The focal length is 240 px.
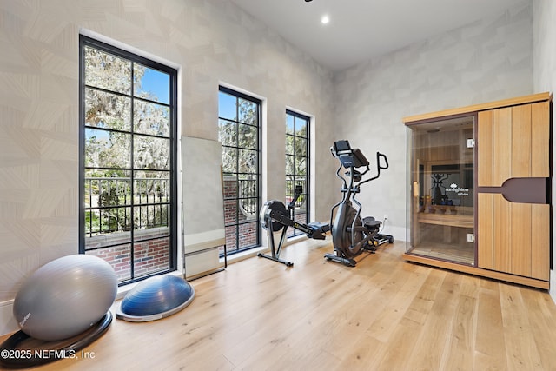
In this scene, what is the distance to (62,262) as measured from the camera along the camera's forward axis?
71.4 inches

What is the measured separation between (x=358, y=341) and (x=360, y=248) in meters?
1.90

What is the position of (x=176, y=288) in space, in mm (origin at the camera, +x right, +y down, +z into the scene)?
(-978, 999, 2299)

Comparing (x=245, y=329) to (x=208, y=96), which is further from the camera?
(x=208, y=96)

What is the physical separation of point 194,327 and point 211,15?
12.0 feet

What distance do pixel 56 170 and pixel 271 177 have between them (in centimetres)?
270

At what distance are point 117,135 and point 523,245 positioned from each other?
15.0 feet

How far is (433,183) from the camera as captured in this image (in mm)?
3510

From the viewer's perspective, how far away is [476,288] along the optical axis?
2.64 meters

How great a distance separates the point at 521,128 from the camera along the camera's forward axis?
2.66 m

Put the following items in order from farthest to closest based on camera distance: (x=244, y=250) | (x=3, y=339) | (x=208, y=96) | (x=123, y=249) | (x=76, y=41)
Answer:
(x=244, y=250)
(x=208, y=96)
(x=123, y=249)
(x=76, y=41)
(x=3, y=339)

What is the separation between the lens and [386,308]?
2.20 metres

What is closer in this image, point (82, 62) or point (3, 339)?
point (3, 339)

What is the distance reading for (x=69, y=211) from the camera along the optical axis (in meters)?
2.10

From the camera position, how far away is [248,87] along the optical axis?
367 cm

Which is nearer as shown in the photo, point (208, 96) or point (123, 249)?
point (123, 249)

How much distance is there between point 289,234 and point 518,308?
323cm

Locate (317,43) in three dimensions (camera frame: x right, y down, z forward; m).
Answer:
(0.76, -2.73, 4.55)

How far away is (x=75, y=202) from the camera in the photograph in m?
2.14

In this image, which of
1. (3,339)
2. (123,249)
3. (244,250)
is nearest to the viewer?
(3,339)

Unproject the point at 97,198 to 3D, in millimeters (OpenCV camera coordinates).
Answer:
(-1803, 130, 2379)

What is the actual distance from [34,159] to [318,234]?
11.3 ft

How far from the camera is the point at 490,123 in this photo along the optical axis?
2.84 metres
